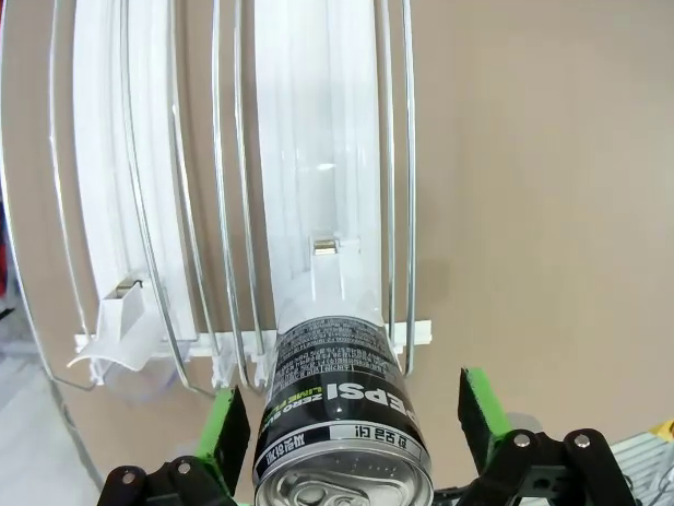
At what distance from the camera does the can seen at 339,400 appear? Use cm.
11.1

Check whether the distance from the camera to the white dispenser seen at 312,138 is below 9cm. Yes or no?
no

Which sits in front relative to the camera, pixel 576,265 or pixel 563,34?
pixel 563,34

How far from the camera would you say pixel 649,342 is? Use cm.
27.0

